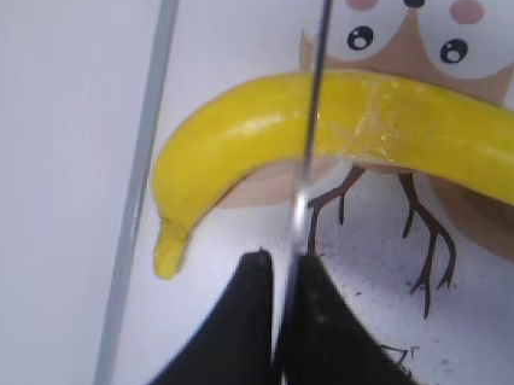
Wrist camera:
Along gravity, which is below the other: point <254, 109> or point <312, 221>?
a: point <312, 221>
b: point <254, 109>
a

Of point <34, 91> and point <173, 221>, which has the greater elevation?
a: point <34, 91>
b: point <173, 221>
b

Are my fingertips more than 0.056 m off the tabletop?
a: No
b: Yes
b

